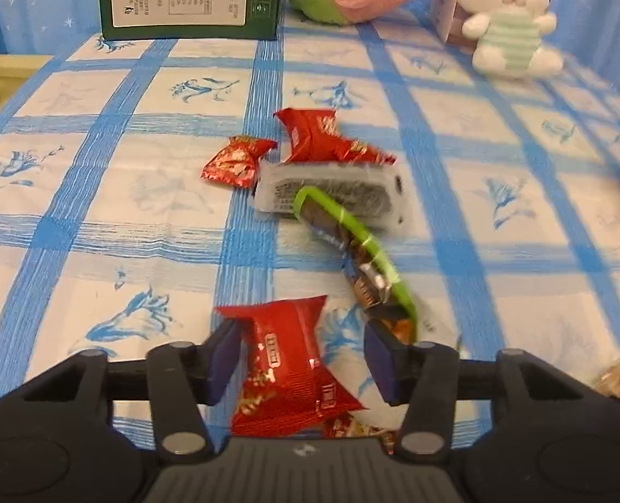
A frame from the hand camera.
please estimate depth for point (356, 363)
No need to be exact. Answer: 0.18 m
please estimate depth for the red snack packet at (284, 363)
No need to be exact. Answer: 0.14 m
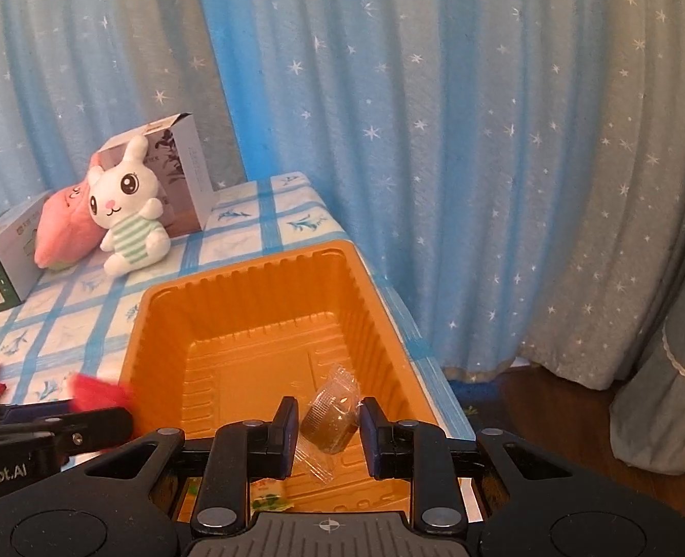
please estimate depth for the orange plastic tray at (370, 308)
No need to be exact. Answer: 0.30 m
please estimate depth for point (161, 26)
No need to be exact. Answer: 0.54 m
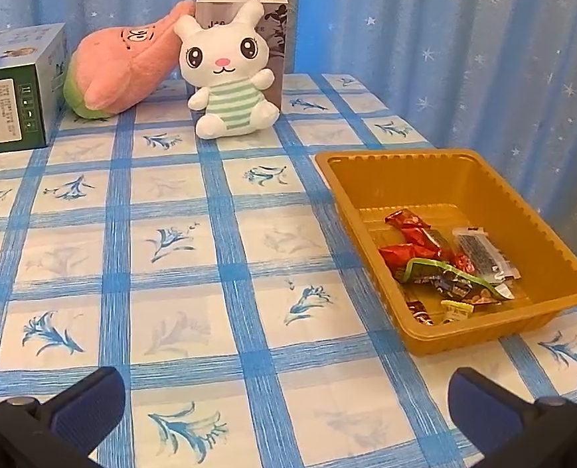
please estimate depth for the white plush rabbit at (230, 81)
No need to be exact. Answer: 0.66 m
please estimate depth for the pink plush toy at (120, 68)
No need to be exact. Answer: 0.68 m
